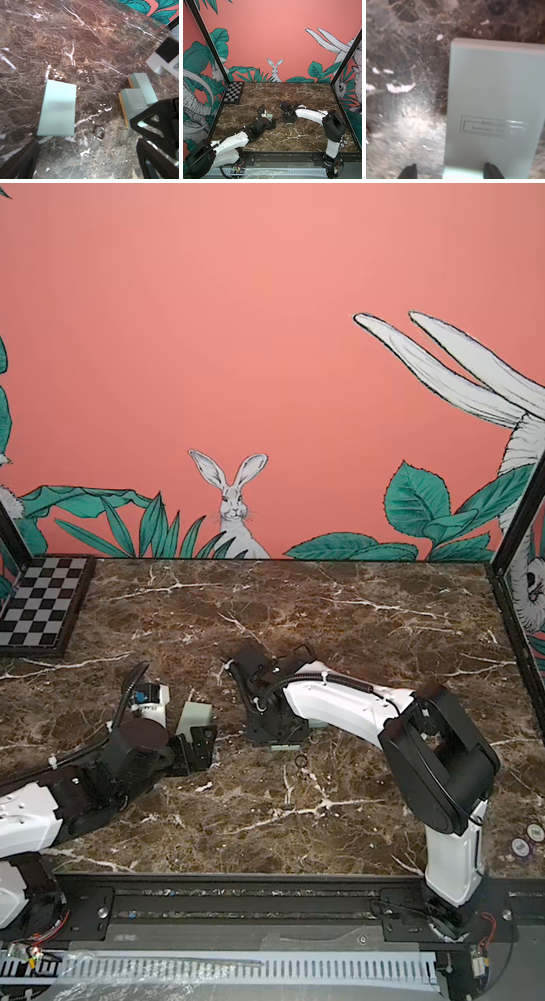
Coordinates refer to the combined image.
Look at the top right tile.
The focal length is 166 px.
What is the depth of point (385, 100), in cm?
12.2
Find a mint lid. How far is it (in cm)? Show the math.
Location: (502, 93)
Edge pixels: (447, 105), (544, 120)
Span in pixels = sqrt((544 - 447)^2 + (120 - 105)^2) = 98 px
Actual span ≈ 4.9 cm
Distance = focal length * actual span / span in pixels = 166 * 4.9 / 98 = 8.3 cm
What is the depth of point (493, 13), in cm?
9.9
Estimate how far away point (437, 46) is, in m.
0.107
